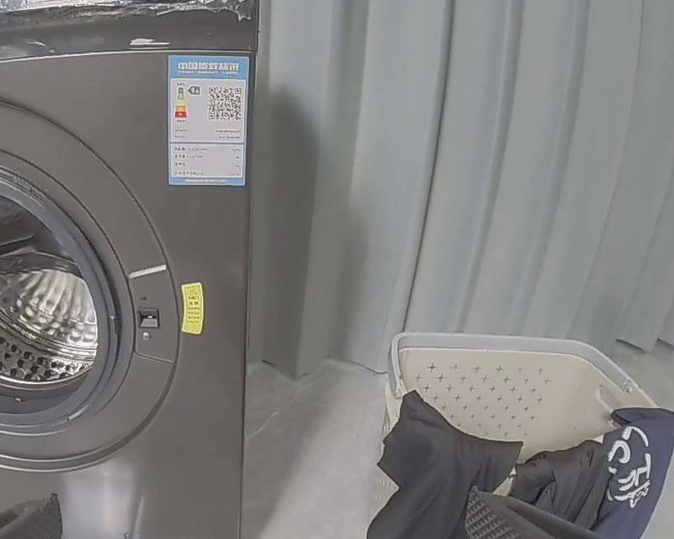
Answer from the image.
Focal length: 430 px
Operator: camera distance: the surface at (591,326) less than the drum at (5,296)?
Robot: no
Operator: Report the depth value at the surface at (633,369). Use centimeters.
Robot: 135.6 cm
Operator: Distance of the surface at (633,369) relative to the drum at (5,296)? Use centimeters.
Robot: 179.8 cm
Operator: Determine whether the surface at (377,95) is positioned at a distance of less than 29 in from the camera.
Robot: no
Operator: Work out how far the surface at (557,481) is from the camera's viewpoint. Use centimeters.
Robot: 45.9 cm
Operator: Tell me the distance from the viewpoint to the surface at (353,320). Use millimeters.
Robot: 1163 mm
